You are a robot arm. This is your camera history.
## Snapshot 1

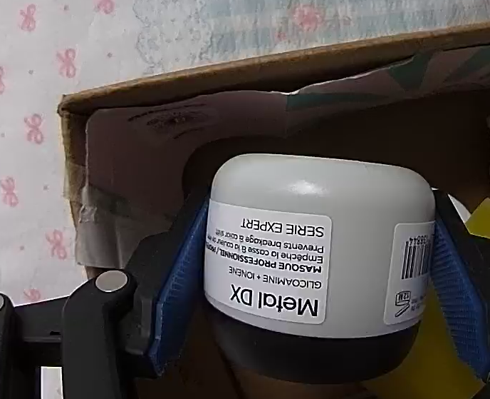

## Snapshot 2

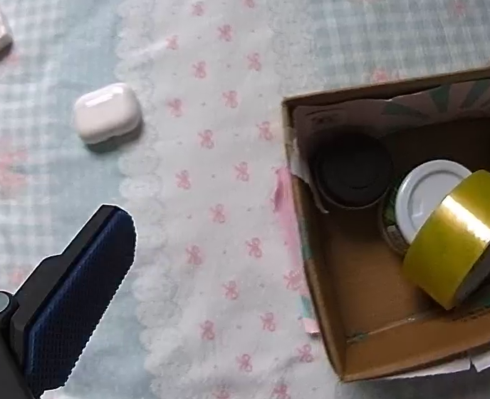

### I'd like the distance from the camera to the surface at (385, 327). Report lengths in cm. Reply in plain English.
It's roughly 31.5 cm from the lens.

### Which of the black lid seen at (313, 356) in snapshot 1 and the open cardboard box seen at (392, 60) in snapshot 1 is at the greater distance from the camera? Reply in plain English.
The open cardboard box is the more distant one.

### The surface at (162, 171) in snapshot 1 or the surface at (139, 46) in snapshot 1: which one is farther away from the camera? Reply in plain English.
The surface at (139, 46) in snapshot 1, it's more distant.

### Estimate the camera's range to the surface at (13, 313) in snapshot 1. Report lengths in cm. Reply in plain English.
That's 8.1 cm.

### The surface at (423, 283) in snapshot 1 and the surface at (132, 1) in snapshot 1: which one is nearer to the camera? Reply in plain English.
The nearer one is the surface at (423, 283) in snapshot 1.

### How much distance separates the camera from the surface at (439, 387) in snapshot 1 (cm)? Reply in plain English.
Around 13.5 cm.

